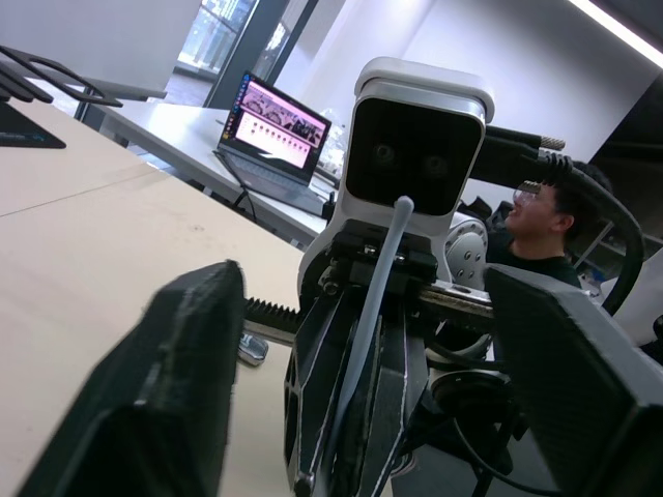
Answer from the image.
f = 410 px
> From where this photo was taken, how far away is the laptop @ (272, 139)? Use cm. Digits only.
121.2
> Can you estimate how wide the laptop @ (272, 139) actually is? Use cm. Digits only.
30.8
